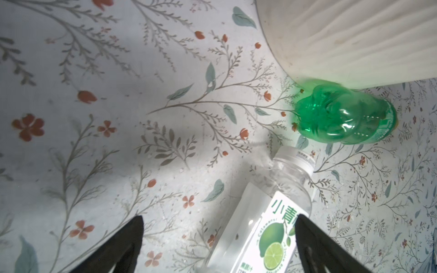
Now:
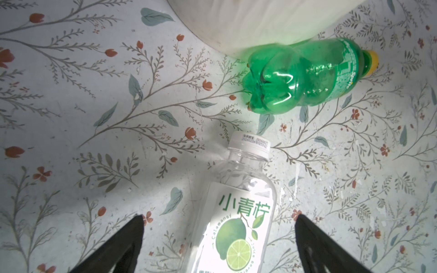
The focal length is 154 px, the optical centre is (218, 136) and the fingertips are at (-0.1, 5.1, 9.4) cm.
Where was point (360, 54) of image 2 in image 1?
[395, 117]
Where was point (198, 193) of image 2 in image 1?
[236, 191]
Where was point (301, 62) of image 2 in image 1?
[361, 108]
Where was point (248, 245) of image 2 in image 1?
[281, 249]
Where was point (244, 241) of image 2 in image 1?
[279, 245]
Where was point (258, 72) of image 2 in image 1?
[322, 102]
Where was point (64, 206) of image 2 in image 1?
[119, 168]
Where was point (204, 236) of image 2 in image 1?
[252, 231]
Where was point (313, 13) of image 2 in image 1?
[387, 75]
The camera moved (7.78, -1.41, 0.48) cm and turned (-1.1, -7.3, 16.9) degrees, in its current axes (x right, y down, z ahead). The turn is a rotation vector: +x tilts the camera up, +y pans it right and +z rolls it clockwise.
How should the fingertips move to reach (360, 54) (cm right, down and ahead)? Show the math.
In image 1: (395, 117)
Lens distortion: small
Without the rotation = (395, 117) rotated by (1.1, 7.3, -16.9) degrees = (433, 47)
Disparity in x = 433 - 360 = 73 px
Pixels from centre = 433 - 218 = 215 px
Depth = (focal length × move right - pixels from centre × move ahead) / disparity = (154 × 7.78 - 215 × 0.48) / 73 = (1198.12 - 103.2) / 73 = 1094.92 / 73 = 15.0 cm
Right of the camera ≈ 13.9 cm
Down from the camera ≈ -7.5 cm
From the fingertips = (right, down, depth) - fingertips = (13.9, -7.5, 15.0) - (-0.1, 5.1, 9.4) = (14.0, -12.6, 5.6) cm
Is that point where the fingertips would close? no
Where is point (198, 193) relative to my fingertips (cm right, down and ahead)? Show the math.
In image 1: (236, 191)
Lens distortion: small
Without the rotation = (236, 191) rotated by (1.1, 7.3, -16.9) degrees = (271, 179)
Disparity in x = 271 - 198 = 73 px
Pixels from centre = 271 - 218 = 53 px
Depth = (focal length × move right - pixels from centre × move ahead) / disparity = (154 × 7.78 - 53 × 0.48) / 73 = (1198.12 - 25.44) / 73 = 1172.68 / 73 = 16.1 cm
Right of the camera ≈ -2.1 cm
Down from the camera ≈ 5.6 cm
From the fingertips = (right, down, depth) - fingertips = (-2.1, 5.6, 16.1) - (-0.1, 5.1, 9.4) = (-2.0, 0.5, 6.7) cm
Is that point where the fingertips would close? no
